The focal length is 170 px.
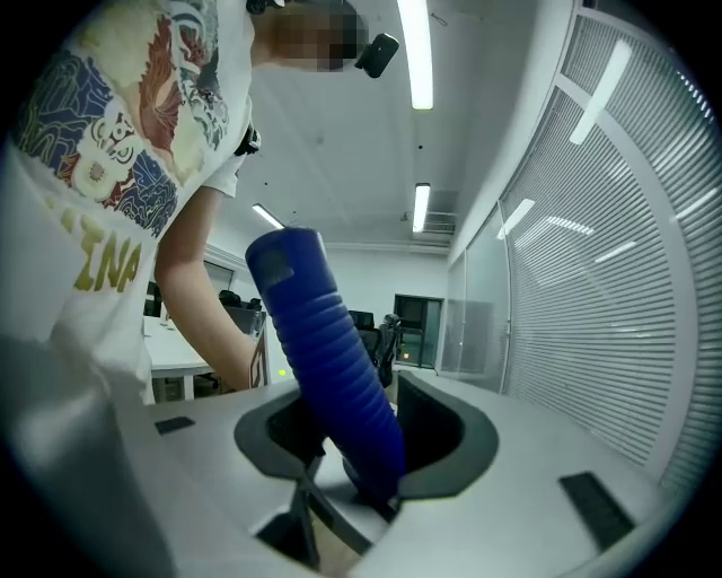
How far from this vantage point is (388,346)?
2006 millimetres

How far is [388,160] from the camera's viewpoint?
2499 mm

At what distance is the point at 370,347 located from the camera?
5.607 feet

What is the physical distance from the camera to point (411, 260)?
4421 millimetres

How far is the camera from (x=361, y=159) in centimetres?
254.3

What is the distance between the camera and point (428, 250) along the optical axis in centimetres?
429.9

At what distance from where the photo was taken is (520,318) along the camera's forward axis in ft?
3.768

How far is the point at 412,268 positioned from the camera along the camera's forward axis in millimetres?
4391

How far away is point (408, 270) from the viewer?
4406mm

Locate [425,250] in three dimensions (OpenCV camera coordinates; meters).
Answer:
(1.675, -1.012, 4.315)
